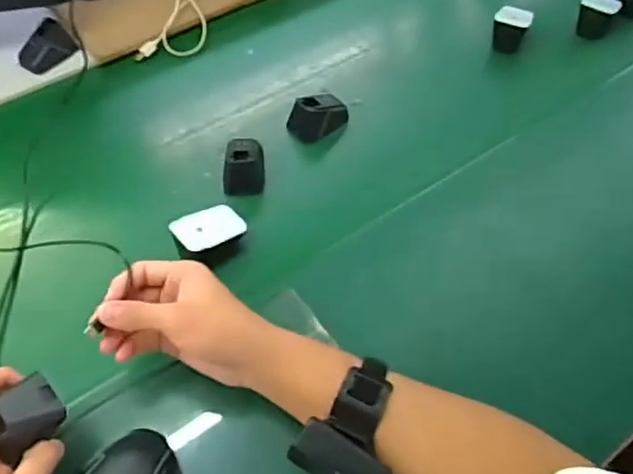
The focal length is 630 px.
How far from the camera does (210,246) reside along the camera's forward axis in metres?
0.586

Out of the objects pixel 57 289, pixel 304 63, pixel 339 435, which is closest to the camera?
pixel 339 435

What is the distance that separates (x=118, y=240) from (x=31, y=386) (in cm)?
23.0

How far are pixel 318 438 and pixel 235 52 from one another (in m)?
0.538

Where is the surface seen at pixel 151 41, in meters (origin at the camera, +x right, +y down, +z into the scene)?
(-0.209, -0.248, 0.792)

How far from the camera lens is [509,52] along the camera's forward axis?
2.693 feet

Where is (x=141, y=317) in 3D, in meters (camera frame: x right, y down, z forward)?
(-0.132, 0.061, 0.474)

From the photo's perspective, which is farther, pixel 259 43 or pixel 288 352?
pixel 259 43

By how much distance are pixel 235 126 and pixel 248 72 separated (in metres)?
0.102

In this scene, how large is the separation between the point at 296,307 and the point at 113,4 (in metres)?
0.514

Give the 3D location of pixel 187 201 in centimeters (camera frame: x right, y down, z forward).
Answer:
(-13.9, -3.8, 67.4)

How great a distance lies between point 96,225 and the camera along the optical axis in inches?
25.98

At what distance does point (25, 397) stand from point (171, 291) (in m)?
0.128

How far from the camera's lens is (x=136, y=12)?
0.811 meters

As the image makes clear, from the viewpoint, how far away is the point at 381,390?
46.5cm

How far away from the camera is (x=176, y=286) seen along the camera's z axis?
499 mm

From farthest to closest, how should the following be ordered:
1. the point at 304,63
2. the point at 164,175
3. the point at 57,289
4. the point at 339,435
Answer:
the point at 304,63 → the point at 164,175 → the point at 57,289 → the point at 339,435

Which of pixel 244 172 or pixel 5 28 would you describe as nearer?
pixel 244 172

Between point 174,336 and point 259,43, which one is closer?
point 174,336

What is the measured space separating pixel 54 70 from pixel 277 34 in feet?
0.934

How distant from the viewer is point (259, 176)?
2.226 feet

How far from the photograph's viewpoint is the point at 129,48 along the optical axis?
78.5 cm

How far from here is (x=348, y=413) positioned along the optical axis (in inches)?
18.04
